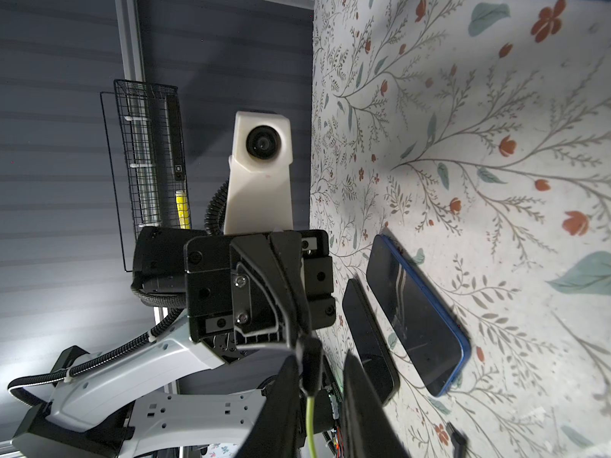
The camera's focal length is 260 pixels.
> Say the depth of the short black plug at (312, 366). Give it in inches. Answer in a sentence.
From where the picture was taken, the short black plug at (312, 366) is about 3.5 inches away.
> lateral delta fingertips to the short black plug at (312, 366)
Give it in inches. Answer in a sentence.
The lateral move that lines the hand up with the short black plug at (312, 366) is 0.2 inches to the left.
